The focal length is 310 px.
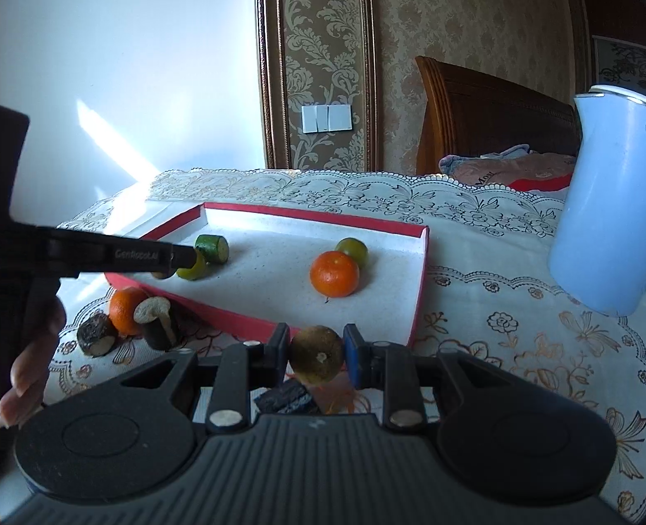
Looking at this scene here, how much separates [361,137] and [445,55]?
0.603 metres

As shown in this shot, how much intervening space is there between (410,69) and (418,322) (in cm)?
113.3

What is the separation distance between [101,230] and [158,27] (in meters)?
0.673

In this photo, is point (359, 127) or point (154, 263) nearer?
point (154, 263)

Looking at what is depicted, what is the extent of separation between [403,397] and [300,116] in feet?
3.129

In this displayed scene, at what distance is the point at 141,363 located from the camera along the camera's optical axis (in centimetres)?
21.0

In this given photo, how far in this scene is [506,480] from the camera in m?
0.036

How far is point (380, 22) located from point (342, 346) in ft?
3.889

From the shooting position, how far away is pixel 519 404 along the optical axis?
0.055 meters

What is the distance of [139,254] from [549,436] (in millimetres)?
181

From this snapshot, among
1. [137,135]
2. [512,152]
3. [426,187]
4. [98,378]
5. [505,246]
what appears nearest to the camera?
[98,378]

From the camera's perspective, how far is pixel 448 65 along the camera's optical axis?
101.2 centimetres

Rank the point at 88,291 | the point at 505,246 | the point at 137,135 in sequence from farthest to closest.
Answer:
the point at 137,135 > the point at 505,246 > the point at 88,291

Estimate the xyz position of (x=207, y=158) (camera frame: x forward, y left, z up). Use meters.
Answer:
(0.886, 0.363, 0.326)

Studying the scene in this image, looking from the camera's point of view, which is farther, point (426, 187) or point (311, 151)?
point (311, 151)

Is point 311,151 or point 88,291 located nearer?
point 88,291

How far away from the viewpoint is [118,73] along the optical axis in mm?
641

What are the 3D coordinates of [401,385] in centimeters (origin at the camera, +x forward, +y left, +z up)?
(7.1, -2.0, -3.1)

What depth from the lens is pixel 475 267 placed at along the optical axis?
30.9 cm

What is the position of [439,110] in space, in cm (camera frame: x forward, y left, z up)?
(100.3, -44.1, 56.7)

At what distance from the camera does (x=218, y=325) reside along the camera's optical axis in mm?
236

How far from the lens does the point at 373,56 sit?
87.1 cm

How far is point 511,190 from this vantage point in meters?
0.501
